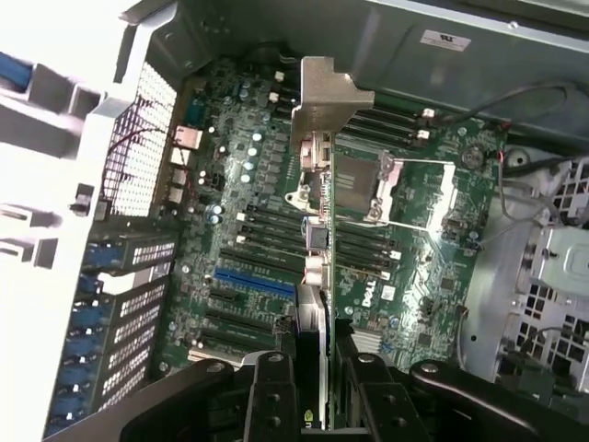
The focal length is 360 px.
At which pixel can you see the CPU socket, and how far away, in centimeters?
(387, 188), 34.1 centimeters

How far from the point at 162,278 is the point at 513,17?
0.327 metres

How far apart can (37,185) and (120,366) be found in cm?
21.9

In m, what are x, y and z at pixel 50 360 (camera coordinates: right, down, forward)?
(-0.142, 0.079, 0.209)

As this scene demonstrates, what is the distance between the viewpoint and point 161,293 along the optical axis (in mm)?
343

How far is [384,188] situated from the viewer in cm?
34.3

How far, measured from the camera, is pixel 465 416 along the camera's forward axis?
8.9 cm

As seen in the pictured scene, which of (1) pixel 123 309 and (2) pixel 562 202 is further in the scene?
(2) pixel 562 202

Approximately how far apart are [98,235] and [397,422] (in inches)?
8.96

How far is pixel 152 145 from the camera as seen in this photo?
29.2 centimetres

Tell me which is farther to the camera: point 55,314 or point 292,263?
point 292,263

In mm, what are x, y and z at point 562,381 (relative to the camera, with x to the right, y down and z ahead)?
(214, 124, 285)

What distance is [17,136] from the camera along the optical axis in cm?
31.3

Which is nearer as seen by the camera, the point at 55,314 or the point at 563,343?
the point at 55,314

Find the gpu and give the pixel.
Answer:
[317,184]

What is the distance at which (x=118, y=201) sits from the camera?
261 millimetres

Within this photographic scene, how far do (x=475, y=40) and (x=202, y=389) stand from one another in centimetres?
25.7

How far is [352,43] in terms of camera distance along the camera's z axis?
279 millimetres

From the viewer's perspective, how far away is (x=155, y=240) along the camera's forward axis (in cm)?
29.6
